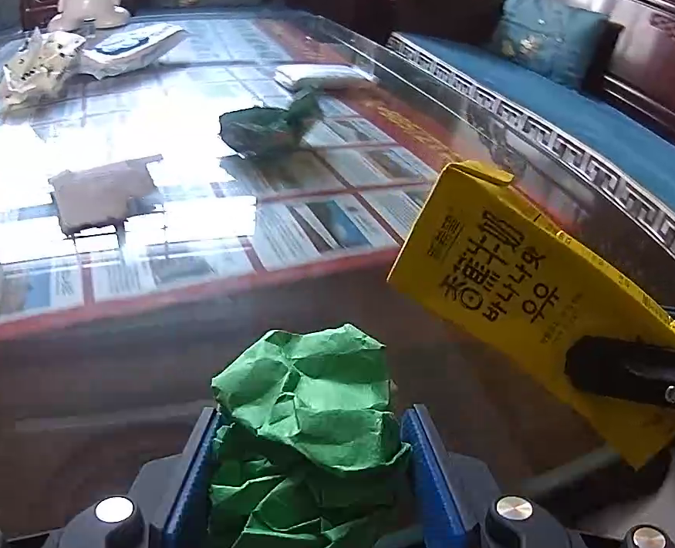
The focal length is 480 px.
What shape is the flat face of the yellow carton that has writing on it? It is roughly rectangular.
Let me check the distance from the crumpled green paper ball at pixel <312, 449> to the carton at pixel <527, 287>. Approx. 87 millimeters
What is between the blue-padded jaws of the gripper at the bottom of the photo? A crumpled piece of green paper is between the jaws.
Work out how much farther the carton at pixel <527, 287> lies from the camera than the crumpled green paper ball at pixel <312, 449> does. Approx. 46 millimeters
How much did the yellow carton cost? The photo doesn't show a price, so I can't tell what it cost.
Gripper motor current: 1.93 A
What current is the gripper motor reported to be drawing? 1.93 A
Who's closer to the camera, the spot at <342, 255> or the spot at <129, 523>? The spot at <129, 523>
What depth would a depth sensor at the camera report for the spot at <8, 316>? Approx. 221 millimeters
